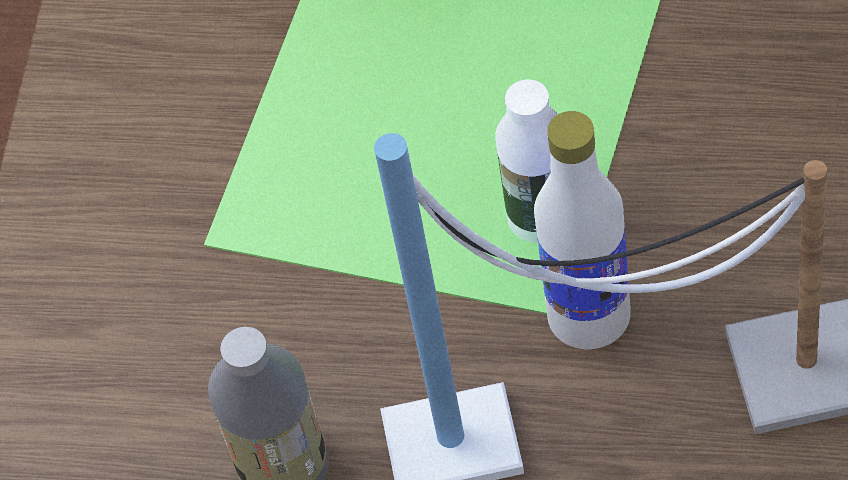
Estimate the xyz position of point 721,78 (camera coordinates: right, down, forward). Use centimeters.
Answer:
(22.6, -12.3, 189.1)

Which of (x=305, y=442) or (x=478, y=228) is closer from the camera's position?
(x=305, y=442)

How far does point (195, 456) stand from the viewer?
176.5 centimetres

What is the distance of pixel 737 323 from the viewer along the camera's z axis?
1.759 m

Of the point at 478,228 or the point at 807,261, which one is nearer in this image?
the point at 807,261

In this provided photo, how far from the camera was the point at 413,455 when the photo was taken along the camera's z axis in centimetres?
173.0

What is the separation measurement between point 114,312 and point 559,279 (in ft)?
1.325

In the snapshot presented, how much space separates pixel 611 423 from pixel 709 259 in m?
0.151

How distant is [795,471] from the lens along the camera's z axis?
1709mm

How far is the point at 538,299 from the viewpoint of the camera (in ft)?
5.910

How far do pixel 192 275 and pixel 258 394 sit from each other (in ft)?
0.789

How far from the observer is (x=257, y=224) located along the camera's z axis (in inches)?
73.32

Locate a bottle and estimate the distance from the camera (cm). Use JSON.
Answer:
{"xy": [266, 410], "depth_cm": 163.3}

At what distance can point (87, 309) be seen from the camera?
184.1 centimetres

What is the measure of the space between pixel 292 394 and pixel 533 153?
248 mm

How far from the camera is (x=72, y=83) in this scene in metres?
1.955

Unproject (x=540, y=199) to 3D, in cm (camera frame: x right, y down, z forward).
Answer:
(7.8, -2.7, 166.4)

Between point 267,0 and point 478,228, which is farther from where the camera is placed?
point 267,0
